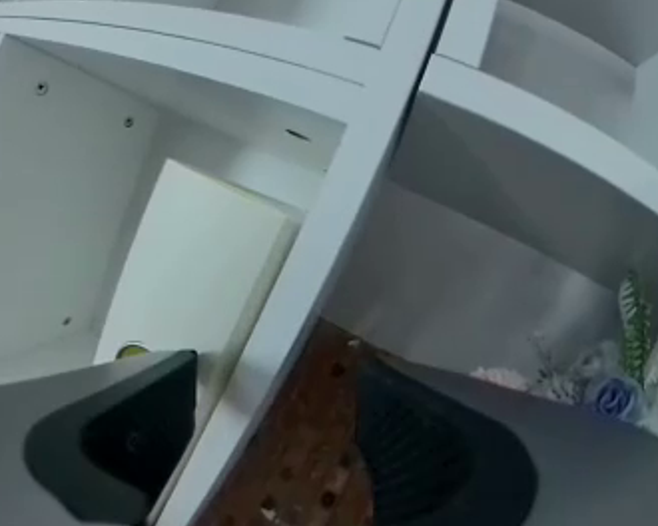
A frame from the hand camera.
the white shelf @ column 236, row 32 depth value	9.1 cm
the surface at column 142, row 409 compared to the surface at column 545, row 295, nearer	the surface at column 142, row 409
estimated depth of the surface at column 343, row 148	9.2 cm
